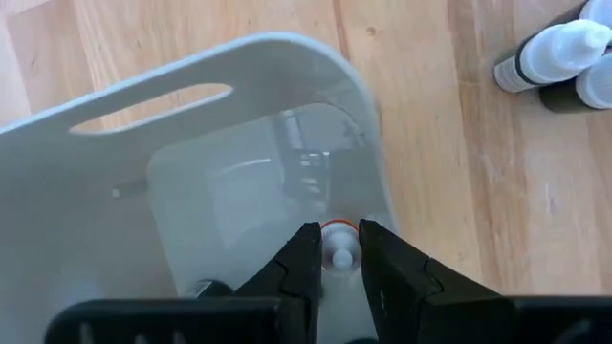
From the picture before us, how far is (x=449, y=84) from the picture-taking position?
13.3 cm

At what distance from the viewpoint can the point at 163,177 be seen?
0.543ft

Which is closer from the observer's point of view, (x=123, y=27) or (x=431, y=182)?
(x=431, y=182)

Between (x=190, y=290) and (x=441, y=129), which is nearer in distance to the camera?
(x=441, y=129)

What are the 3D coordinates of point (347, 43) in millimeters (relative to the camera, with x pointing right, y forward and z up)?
(18, 139, 59)

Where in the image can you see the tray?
(286, 57)

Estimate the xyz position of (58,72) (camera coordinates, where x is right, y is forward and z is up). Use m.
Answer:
(-0.143, 0.175, 0.059)

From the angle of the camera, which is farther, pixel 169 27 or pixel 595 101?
pixel 169 27

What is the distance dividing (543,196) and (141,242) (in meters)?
0.192

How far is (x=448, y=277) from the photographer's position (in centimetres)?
6.6

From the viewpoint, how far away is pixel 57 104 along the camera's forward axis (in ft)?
0.585

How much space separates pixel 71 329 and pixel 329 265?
0.071m

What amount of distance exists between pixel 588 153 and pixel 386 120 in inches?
3.22

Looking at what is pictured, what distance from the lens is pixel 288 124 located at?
14.8 cm

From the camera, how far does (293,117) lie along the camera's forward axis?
0.146 metres

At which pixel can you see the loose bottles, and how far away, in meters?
(560, 57), 0.091 meters

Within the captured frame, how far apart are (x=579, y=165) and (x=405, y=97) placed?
0.076 metres

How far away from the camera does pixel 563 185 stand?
0.423 ft

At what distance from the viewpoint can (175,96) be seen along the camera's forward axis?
0.159 m
